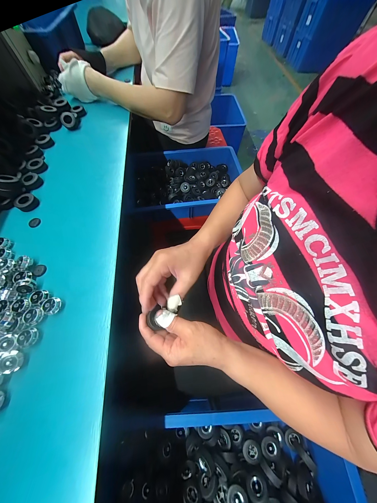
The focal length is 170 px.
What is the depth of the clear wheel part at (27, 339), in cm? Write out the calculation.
Endpoints: (16, 337), (38, 337)
True size ≈ 3.1 cm
Apparent size = 38 − 16 = 22 px
Distance from the camera = focal length × true size / apparent size = 170 × 3.1 / 22 = 24.0 cm
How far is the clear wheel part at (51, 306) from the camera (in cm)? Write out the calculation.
Endpoints: (41, 306), (62, 306)
True size ≈ 3.2 cm
Apparent size = 62 − 41 = 21 px
Distance from the camera = focal length × true size / apparent size = 170 × 3.2 / 21 = 25.9 cm
